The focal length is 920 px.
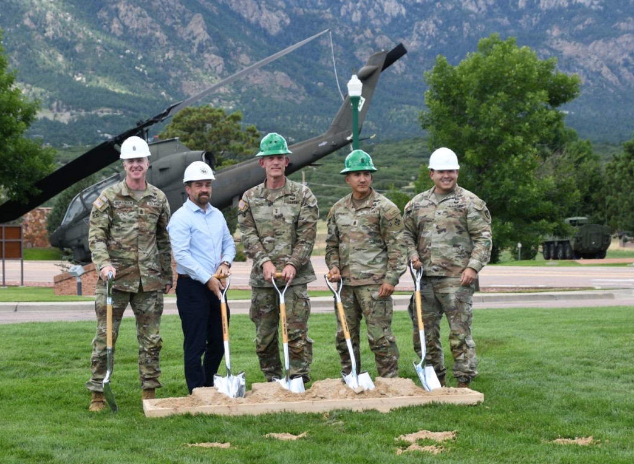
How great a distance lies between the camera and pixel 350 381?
817 cm

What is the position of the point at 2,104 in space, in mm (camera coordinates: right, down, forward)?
(-9567, -3891, 27908)

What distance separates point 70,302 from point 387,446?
45.8 feet

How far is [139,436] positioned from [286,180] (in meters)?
2.79

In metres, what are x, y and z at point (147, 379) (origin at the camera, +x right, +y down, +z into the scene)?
(-1.50, 1.30, 8.15)

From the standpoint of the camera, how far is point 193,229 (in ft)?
27.2

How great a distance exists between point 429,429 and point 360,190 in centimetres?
249

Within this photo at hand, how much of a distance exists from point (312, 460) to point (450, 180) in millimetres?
3566

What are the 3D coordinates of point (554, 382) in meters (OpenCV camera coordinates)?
(2.33, 1.49, 9.11)

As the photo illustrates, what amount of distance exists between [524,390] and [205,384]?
9.68ft

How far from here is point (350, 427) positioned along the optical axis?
23.1 ft

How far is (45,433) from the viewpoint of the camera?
6898mm

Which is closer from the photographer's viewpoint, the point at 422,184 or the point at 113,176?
the point at 113,176

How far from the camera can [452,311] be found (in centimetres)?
861

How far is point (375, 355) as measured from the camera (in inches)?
335

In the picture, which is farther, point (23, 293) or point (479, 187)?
point (479, 187)

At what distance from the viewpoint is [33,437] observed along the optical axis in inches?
265

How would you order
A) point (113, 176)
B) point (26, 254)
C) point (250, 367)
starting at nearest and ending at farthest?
point (250, 367), point (113, 176), point (26, 254)

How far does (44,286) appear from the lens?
2893cm

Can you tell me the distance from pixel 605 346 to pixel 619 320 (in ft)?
11.3

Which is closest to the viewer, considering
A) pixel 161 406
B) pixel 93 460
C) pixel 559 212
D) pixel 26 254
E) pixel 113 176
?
pixel 93 460

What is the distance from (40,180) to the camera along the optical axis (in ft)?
84.7

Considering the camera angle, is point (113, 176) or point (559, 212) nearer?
point (113, 176)
